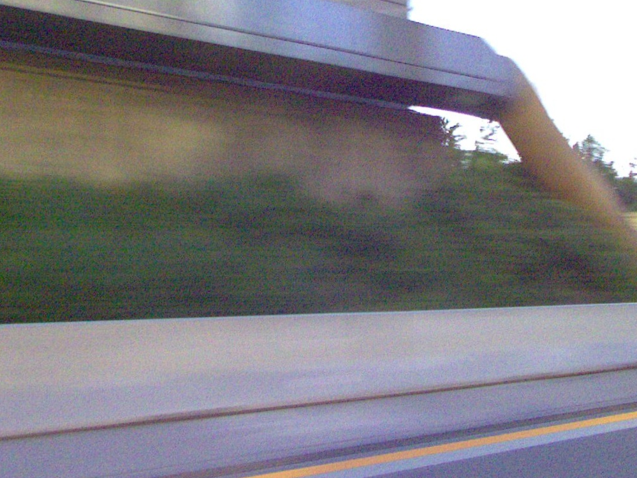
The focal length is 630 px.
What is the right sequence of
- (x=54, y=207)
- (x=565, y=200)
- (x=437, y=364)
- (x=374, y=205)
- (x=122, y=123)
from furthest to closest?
(x=565, y=200)
(x=374, y=205)
(x=122, y=123)
(x=54, y=207)
(x=437, y=364)

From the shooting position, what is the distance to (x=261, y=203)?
10500 mm

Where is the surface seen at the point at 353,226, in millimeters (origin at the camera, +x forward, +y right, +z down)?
(11010, 629, -208)

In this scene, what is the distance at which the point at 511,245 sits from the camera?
11.4 metres

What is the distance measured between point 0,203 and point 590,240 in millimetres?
11006

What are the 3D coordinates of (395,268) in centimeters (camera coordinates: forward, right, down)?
(1000, 124, 46)

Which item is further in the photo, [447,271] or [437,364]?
[447,271]

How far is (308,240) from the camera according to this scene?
33.1ft

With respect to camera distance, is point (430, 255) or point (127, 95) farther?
point (127, 95)

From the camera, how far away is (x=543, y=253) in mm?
12261

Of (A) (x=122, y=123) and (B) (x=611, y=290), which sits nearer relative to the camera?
(A) (x=122, y=123)

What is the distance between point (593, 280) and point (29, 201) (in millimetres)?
10559

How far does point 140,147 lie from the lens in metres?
11.7

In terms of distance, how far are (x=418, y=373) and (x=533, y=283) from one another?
6.21m

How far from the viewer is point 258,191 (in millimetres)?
9951

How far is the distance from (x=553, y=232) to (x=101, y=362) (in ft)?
31.4

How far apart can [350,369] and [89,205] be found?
5.16 m

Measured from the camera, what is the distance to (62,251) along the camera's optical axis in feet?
24.8

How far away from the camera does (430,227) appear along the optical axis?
11.3 metres

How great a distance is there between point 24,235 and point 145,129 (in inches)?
172

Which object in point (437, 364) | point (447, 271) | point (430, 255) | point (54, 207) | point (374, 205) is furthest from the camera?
point (374, 205)

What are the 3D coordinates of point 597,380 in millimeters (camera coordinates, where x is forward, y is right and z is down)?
(7051, 3263, 1583)

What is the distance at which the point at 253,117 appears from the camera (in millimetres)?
12570
